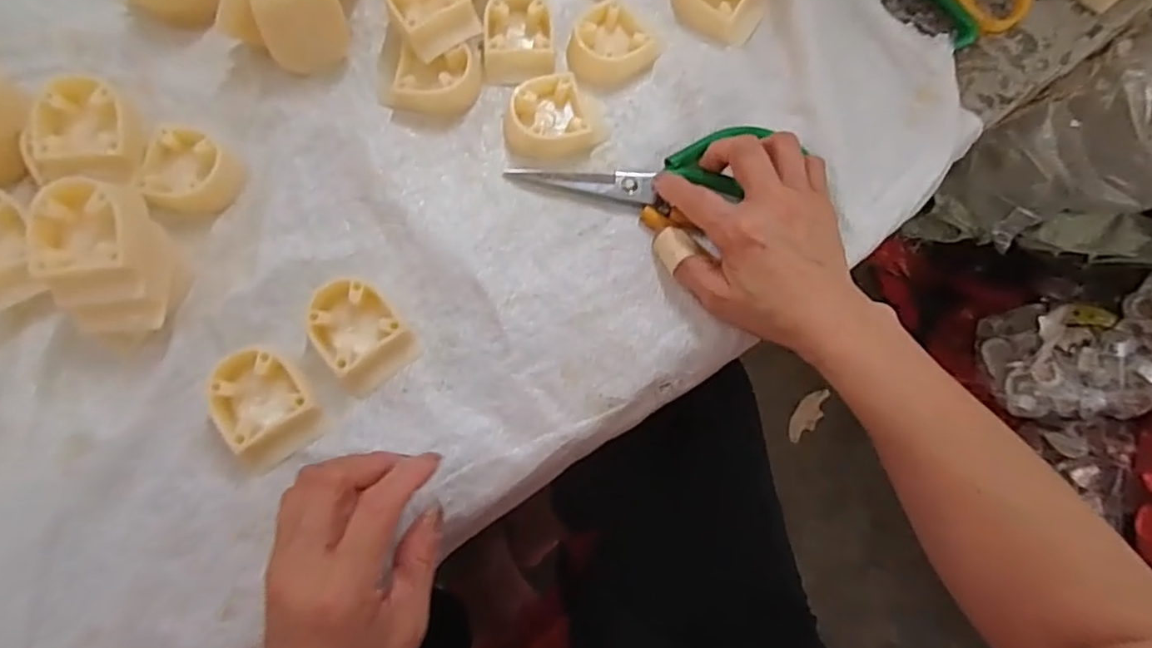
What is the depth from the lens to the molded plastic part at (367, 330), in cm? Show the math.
Opposite edges: (320, 287), (390, 374)
Physical span across the view ≈ 6.2 cm
Span in pixels = √((390 - 320)² + (374 - 287)²) = 112 px
Focal length ≈ 630 px
Depth = focal length · physical span / span in pixels = 630 · 6.2 / 112 = 34.9 cm
